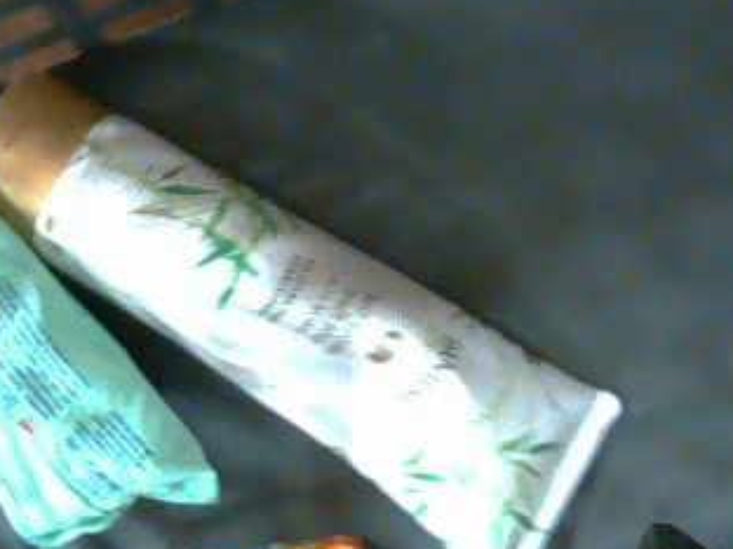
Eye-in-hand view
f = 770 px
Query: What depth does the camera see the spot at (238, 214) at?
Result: 8.5 inches
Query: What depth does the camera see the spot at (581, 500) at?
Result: 10.3 inches
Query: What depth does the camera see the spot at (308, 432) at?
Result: 10.0 inches
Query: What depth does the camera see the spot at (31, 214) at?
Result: 8.2 inches
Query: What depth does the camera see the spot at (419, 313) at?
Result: 9.0 inches
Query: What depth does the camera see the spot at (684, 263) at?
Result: 10.3 inches
